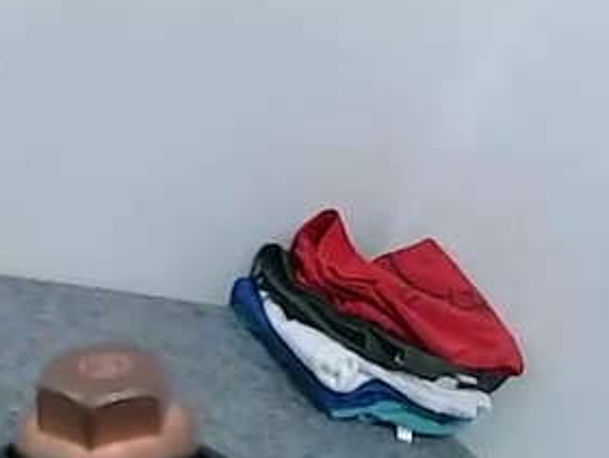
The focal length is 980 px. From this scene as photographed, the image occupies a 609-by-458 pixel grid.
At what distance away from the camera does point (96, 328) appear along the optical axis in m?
0.629

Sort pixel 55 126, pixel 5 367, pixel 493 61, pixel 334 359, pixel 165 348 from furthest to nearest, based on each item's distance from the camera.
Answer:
pixel 493 61 > pixel 334 359 > pixel 165 348 > pixel 55 126 > pixel 5 367

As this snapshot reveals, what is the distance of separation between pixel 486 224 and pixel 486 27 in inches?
6.24

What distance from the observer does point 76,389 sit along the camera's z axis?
0.116m

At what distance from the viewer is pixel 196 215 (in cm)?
72.5

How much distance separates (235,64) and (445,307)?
27.1cm

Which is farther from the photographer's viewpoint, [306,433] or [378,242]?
[378,242]

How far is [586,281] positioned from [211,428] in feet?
1.084

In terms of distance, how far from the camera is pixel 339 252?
32.29 inches

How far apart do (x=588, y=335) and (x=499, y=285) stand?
0.277 feet

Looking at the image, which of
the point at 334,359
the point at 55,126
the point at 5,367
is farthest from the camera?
the point at 334,359

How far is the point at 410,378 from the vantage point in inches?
28.78

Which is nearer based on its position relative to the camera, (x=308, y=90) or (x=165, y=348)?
(x=165, y=348)

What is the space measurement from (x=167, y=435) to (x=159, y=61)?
1.749ft

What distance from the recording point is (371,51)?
2.485ft

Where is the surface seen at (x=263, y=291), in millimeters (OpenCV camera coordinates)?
(-32, 49, 771)

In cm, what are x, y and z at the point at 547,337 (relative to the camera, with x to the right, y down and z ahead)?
(18.5, 8.4, 78.6)

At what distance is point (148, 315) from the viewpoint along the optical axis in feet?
2.277

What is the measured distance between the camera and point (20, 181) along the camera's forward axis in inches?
23.81

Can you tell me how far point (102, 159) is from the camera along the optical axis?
642mm

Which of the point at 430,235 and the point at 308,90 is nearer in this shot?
the point at 308,90

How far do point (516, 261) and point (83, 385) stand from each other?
72.3cm

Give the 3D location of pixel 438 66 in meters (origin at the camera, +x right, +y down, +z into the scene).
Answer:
(0.105, -0.129, 0.817)
